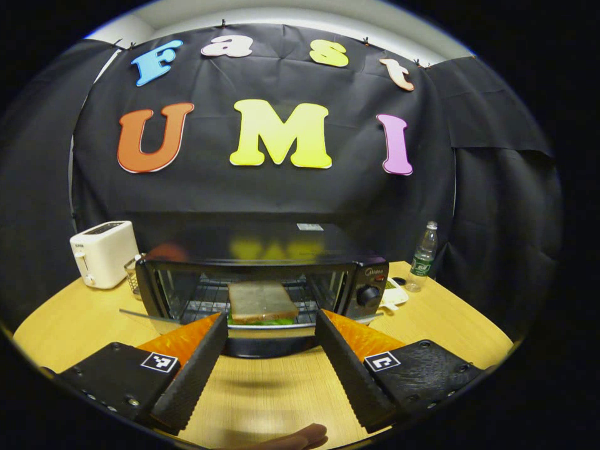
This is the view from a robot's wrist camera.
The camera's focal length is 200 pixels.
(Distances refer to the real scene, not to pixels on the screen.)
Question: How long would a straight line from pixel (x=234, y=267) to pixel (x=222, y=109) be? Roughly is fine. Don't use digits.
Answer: Sixty centimetres.

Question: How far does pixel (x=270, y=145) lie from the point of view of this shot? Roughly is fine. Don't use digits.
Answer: Fifty-seven centimetres.

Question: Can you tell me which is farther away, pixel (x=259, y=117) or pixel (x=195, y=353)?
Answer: Pixel (x=259, y=117).

